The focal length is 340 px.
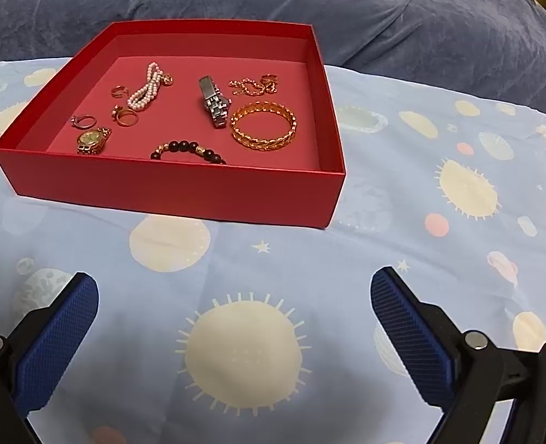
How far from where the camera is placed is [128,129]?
264 millimetres

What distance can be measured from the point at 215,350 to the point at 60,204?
152mm

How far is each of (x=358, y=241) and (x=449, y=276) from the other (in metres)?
0.07

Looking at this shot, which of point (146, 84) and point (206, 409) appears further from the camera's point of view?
point (146, 84)

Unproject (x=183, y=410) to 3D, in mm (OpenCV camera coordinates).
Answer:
(-40, 95, 143)

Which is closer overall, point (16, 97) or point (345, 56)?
point (16, 97)

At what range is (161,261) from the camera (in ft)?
0.63

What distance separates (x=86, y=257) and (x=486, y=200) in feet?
1.03

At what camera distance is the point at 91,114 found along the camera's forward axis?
273mm

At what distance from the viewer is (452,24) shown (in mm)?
666

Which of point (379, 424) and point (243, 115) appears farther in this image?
point (243, 115)

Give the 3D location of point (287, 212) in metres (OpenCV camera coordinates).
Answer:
(0.009, -0.006, 0.207)

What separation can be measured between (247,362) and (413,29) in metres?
0.83

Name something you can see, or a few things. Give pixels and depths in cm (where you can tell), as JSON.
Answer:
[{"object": "red box", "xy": [166, 191], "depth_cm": 19.4}, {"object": "silver watch", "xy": [213, 103], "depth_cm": 26.9}, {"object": "dark bead bracelet", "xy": [185, 147]}, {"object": "gold bangle", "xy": [264, 125]}, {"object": "gold watch", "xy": [93, 141], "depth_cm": 23.3}, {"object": "pearl bracelet", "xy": [147, 90]}]

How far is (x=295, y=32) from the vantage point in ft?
1.08

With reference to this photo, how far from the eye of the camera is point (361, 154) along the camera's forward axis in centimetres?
26.8

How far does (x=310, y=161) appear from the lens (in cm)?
25.6

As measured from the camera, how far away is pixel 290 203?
200mm
